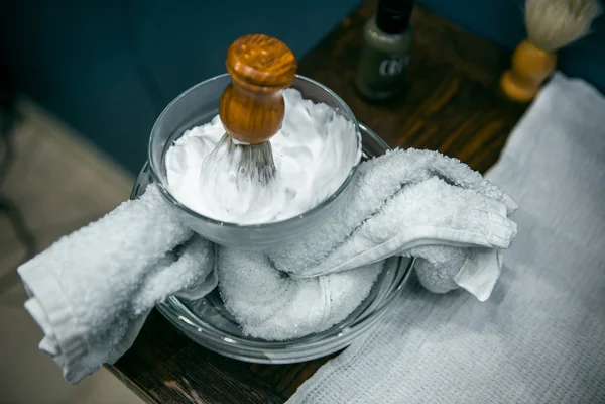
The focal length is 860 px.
Could you tell me how far apart the shaving brush seen at (x=250, y=121) and the wooden brush handle seen at (x=256, y=88) really are? Round it.

2 cm

Measure how far the terry cloth towel seen at (x=281, y=280) and the glass bowl seen at (x=292, y=350) are from each other. Round it.

4 cm

Depth of the shaving brush seen at (x=250, y=121) from the viewer? Round it.

43 cm

